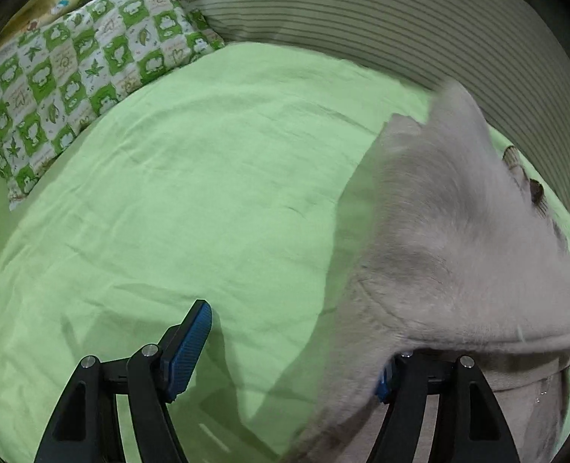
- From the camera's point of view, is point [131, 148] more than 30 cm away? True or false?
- False.
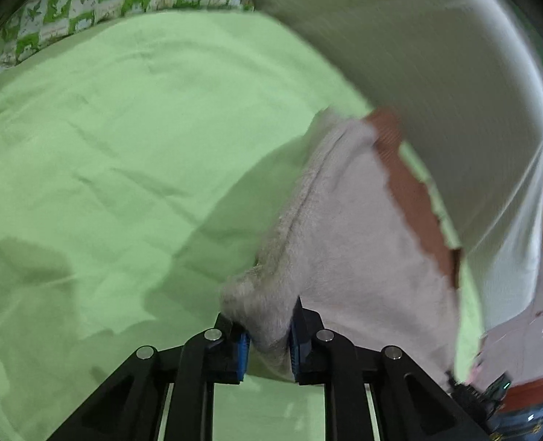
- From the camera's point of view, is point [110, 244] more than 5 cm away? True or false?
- True.
